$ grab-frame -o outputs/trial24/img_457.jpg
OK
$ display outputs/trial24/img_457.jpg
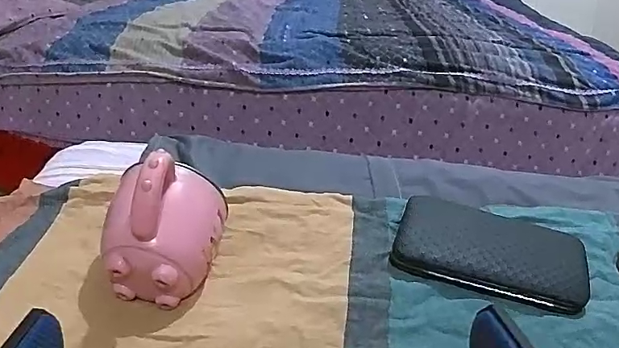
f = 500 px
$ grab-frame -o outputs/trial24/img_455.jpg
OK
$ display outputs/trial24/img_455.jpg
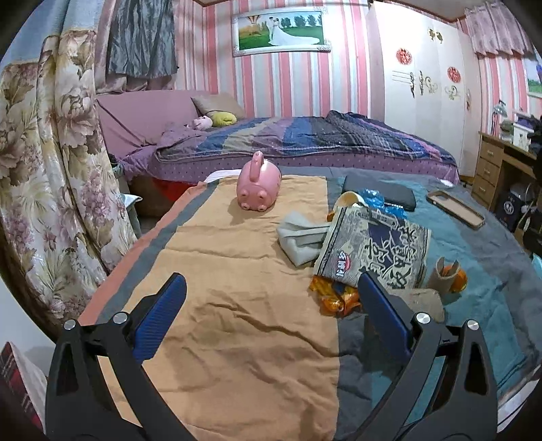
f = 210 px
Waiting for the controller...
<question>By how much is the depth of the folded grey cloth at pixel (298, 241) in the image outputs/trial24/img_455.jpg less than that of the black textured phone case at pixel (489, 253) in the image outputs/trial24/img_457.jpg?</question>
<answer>7.6 cm</answer>
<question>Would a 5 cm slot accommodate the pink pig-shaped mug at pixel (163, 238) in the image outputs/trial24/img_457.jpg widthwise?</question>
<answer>nope</answer>
